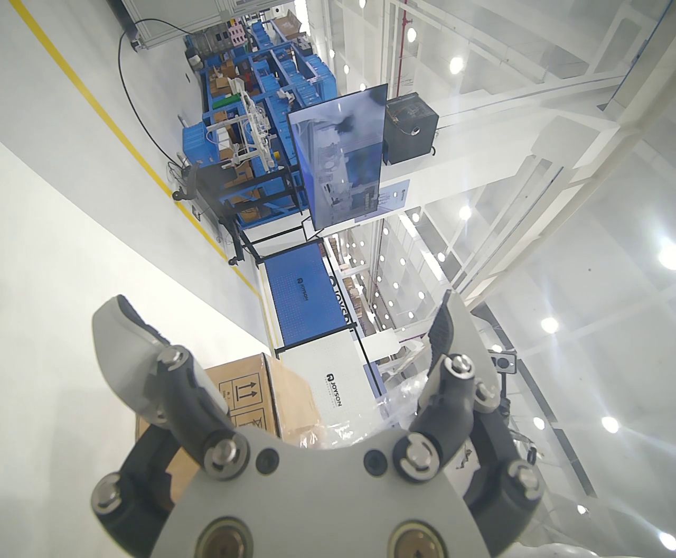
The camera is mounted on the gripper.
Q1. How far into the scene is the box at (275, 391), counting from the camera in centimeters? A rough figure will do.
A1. Roughly 28 centimeters.

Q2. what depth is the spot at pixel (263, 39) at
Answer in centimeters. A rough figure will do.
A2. Roughly 412 centimeters.

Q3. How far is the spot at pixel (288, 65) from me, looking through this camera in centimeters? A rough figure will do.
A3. Roughly 391 centimeters.

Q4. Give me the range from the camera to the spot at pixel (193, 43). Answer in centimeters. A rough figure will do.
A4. Roughly 385 centimeters.

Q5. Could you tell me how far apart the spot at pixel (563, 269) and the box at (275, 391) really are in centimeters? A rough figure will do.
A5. Roughly 570 centimeters.

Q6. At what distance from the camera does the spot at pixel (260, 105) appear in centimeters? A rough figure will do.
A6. Roughly 345 centimeters.

